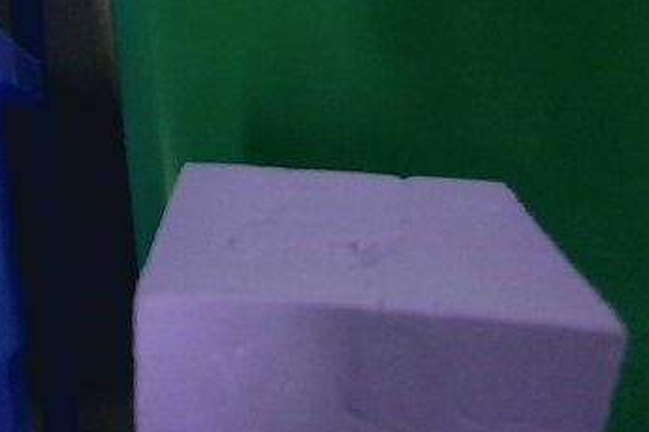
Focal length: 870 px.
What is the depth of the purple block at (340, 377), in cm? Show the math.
True size ≈ 5.9 cm
Edge pixels: (134, 377), (617, 377)
Apparent size = 617 - 134 = 483 px
Depth = focal length × true size / apparent size = 870 × 5.9 / 483 = 10.6 cm
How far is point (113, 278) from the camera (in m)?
0.268
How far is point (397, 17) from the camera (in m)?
0.210
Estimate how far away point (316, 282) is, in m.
0.109
